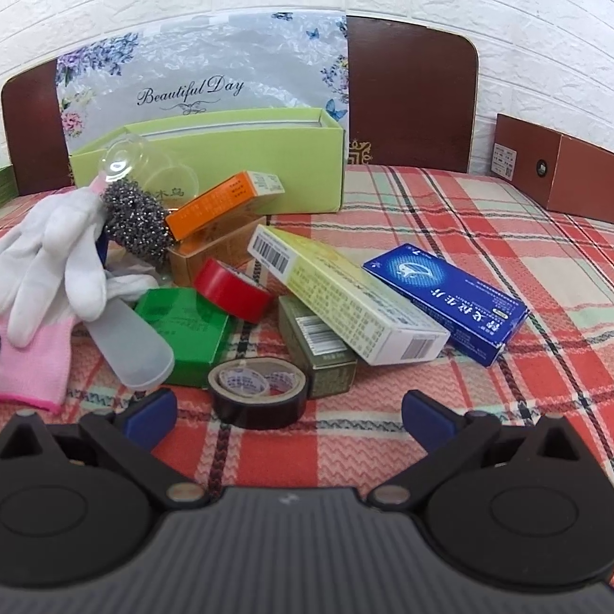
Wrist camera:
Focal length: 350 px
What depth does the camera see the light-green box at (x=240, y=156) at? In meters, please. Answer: 0.295m or so.
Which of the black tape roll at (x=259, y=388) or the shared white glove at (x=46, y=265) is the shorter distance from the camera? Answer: The black tape roll.
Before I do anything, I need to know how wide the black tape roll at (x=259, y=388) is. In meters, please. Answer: About 0.041m, judging by the image.
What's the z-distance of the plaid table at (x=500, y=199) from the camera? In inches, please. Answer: Approximately 15.1in.
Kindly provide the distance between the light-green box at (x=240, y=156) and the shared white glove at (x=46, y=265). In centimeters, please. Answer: 19.4cm or so.
